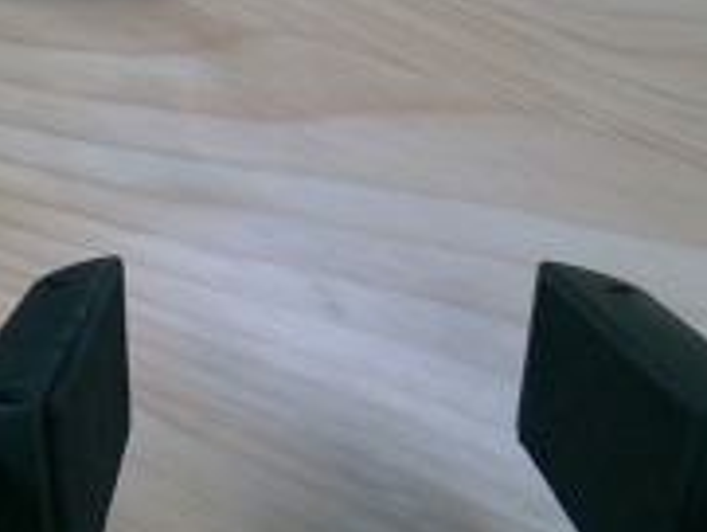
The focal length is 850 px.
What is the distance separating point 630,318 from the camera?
0.294 feet

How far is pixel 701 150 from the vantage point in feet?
0.544

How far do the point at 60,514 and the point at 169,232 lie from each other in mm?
90

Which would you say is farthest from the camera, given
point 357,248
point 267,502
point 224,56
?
point 224,56

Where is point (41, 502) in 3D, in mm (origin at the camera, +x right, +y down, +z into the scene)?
(-27, 20, 69)

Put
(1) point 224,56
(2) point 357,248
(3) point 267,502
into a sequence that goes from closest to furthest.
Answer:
(3) point 267,502
(2) point 357,248
(1) point 224,56

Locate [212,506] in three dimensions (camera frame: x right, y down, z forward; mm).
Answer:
(-22, 38, 132)

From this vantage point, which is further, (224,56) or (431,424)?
(224,56)

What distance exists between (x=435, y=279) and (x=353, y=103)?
0.138 feet

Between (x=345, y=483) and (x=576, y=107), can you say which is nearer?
(x=345, y=483)

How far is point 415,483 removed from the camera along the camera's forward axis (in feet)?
0.441

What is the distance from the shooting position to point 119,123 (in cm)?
16.9

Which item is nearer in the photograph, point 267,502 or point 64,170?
point 267,502

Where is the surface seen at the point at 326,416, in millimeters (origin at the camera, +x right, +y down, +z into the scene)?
(-5, 25, 139)

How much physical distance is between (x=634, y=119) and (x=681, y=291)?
3.7 cm

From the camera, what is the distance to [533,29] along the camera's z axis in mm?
181

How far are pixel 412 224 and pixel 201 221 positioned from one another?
1.53 inches

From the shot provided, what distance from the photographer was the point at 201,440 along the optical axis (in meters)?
0.137

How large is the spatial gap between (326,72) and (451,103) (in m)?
0.026

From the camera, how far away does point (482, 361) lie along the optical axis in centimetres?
14.5

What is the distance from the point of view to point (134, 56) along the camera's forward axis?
0.178m

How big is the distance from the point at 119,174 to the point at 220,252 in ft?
0.092

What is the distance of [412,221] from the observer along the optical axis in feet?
0.518
